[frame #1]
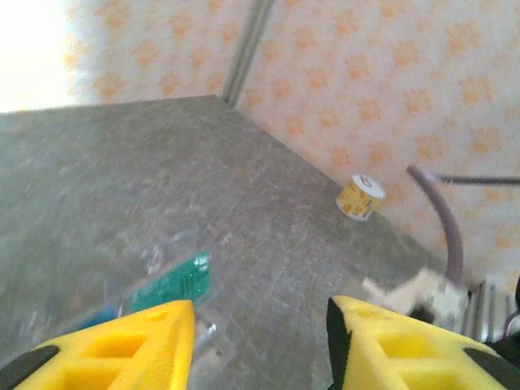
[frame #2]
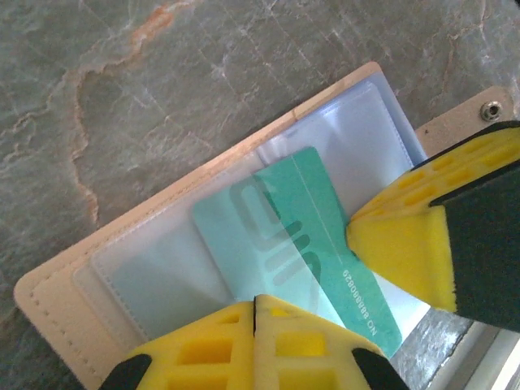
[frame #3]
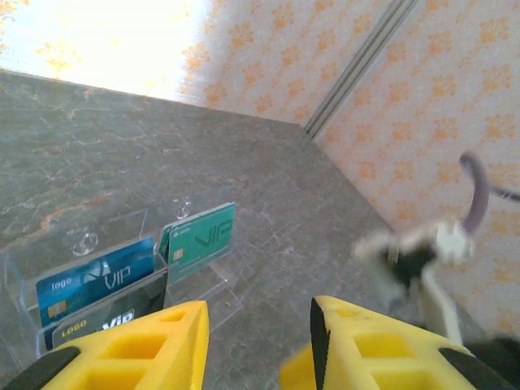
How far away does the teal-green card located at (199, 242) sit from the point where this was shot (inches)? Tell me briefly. The teal-green card located at (199, 242) sits about 11.9 inches away.
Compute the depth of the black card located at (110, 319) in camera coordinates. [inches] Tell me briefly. I'd say 8.9 inches.
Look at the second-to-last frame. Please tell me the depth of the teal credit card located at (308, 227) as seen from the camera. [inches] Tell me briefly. Maybe 4.5 inches.
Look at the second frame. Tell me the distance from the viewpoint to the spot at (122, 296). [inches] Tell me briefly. 3.4 inches or so.
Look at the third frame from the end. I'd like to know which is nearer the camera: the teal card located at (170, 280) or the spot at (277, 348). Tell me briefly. The teal card located at (170, 280) sits closer.
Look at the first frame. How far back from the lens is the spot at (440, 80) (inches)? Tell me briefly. About 23.2 inches from the camera.
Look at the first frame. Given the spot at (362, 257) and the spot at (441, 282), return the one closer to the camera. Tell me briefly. the spot at (441, 282)
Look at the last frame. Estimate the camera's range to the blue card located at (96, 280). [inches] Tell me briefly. About 8.7 inches from the camera.
